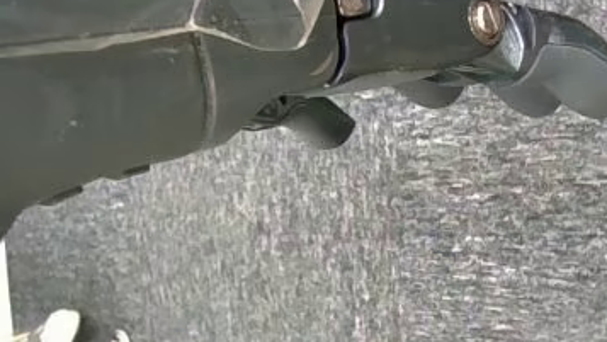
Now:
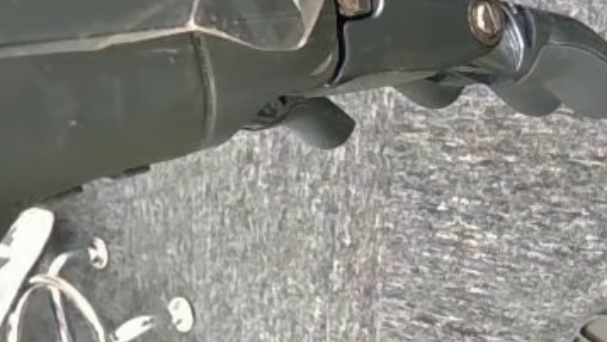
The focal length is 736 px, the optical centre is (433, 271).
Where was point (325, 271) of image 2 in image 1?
[347, 330]
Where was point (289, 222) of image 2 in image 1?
[307, 286]
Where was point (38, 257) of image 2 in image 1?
out of view
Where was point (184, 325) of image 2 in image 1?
out of view
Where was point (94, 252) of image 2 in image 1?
out of view
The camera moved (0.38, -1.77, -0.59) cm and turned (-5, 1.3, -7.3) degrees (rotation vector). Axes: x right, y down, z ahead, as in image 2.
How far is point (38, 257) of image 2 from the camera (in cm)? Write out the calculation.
Match in image 1: out of view, so can't triangulate
Depth by eye ≈ 102.2 cm
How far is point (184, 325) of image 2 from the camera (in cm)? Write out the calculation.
Match in image 1: out of view, so can't triangulate
Depth by eye ≈ 90.9 cm
